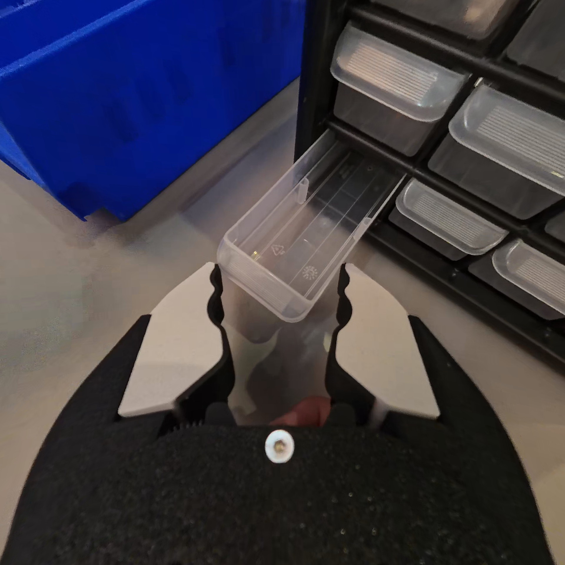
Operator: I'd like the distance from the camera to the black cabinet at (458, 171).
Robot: Around 0.115 meters.
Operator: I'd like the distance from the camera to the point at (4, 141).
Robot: Around 0.149 meters.
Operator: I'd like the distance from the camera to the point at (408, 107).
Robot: Around 0.098 meters.
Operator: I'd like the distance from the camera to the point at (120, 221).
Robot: Around 0.189 meters.
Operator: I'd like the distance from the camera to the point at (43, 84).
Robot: Around 0.103 meters.
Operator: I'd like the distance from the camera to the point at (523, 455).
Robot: Around 0.135 meters.
